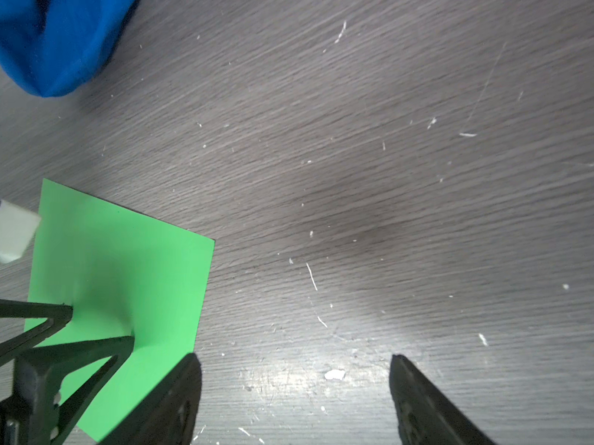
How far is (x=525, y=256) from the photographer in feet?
0.395

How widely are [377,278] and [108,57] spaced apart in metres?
0.257

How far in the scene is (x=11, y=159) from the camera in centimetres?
24.6

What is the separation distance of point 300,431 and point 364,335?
74mm

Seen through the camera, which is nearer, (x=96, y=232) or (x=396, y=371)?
(x=396, y=371)

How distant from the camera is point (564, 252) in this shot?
11.6 cm

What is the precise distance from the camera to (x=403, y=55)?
0.135m

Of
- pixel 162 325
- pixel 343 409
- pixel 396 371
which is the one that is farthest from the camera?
pixel 162 325

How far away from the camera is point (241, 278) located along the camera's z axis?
0.168 meters

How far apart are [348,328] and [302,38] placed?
0.166m

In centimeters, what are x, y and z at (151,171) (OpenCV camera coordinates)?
(-11.1, -3.6, 19.1)

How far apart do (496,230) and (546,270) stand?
0.087ft

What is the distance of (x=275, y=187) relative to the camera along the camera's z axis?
0.523 feet

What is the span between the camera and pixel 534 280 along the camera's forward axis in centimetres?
11.9

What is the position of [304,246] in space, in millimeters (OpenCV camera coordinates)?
(4, 14, 154)

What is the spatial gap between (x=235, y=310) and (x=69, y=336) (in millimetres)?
178

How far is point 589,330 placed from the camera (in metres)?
0.114

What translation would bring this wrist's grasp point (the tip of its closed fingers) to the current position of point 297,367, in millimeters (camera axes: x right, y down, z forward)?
(2, 35, 63)

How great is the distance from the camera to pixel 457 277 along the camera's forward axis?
129 mm

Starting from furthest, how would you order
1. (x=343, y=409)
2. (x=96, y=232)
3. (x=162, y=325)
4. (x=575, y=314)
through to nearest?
(x=96, y=232) > (x=162, y=325) > (x=343, y=409) > (x=575, y=314)

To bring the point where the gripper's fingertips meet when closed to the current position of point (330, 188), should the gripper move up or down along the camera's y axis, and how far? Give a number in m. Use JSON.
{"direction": "up", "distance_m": 0.070}

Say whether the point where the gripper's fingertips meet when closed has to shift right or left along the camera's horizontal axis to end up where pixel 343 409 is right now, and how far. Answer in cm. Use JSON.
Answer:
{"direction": "right", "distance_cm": 2.9}

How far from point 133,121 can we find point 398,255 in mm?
213

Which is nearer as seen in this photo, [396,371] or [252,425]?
[396,371]

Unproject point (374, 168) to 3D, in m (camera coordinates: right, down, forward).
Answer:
(0.043, -0.029, 0.141)

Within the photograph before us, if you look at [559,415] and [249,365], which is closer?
[559,415]

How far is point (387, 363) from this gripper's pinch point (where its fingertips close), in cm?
7.4
